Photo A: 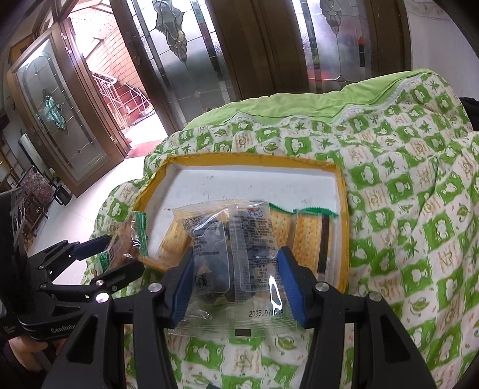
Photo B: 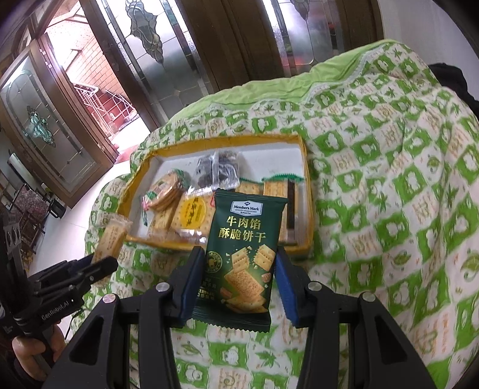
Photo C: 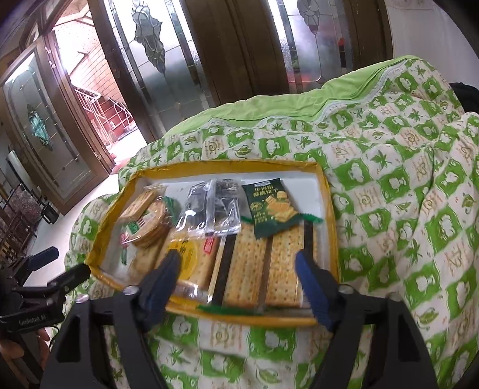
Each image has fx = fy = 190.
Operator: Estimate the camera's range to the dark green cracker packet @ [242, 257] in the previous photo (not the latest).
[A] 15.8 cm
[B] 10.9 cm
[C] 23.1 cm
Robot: B
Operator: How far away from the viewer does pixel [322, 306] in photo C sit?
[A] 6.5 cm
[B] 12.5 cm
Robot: A
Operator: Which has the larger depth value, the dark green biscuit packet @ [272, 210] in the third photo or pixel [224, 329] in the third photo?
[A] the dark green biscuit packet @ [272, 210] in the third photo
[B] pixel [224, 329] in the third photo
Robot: A
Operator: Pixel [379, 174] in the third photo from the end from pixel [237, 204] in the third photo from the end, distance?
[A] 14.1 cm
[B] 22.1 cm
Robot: B
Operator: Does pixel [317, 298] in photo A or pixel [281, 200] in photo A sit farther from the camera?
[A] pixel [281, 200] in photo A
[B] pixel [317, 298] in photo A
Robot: A
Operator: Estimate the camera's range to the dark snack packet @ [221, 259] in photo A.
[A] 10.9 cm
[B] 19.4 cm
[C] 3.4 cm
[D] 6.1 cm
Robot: A
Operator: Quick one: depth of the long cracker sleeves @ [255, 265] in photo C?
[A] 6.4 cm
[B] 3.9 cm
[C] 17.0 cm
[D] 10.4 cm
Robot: C
